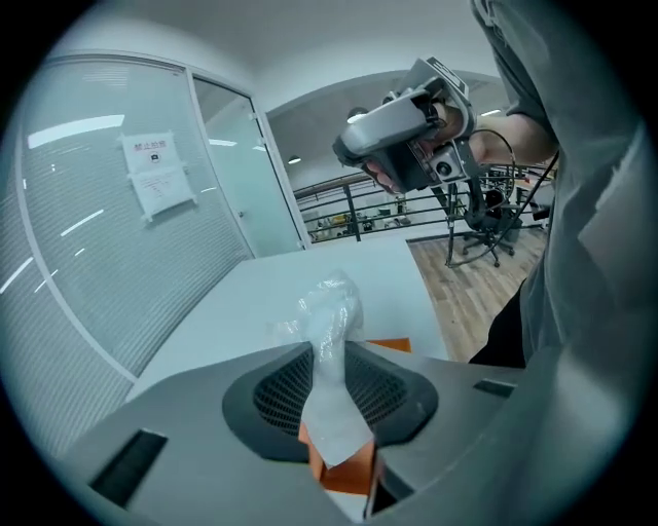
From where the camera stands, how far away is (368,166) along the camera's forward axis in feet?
0.483

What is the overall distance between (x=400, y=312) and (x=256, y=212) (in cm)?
171.4

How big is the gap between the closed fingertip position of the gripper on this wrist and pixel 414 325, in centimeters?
28.5

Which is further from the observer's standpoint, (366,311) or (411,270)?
(411,270)

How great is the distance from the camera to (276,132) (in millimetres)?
3470

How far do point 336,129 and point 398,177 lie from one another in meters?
5.206

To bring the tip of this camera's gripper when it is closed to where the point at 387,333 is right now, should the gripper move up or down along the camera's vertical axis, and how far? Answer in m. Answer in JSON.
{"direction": "down", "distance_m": 0.106}

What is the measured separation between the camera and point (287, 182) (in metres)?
1.740

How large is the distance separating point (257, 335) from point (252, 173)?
1560 mm

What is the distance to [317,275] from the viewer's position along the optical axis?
0.588 meters

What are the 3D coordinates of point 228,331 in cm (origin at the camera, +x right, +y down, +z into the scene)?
(-33.7, 23.2, 43.8)

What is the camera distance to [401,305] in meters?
0.366

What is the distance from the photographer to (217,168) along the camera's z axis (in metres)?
0.842

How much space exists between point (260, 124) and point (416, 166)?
6.762 feet

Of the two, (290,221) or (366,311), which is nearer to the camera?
(366,311)

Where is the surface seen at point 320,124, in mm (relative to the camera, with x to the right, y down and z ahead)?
(-266, -3842, 3477)

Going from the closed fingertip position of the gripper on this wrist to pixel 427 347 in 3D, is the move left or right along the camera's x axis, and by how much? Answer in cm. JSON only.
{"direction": "right", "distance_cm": 18.7}

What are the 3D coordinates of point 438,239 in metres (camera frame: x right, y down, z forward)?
(1.535, -0.314, 1.916)

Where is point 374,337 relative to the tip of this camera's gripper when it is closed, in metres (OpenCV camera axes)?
(0.092, 0.114, 0.206)

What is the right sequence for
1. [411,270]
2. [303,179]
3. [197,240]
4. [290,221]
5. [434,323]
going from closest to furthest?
[434,323], [411,270], [197,240], [290,221], [303,179]

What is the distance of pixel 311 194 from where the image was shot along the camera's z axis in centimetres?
201.6

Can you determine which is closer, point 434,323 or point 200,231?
point 434,323

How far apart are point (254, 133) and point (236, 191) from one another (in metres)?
0.801

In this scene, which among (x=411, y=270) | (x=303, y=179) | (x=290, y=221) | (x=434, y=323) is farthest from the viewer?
(x=303, y=179)

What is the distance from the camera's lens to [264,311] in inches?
19.04

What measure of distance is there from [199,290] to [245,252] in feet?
1.473

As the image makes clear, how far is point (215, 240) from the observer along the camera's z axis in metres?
0.839
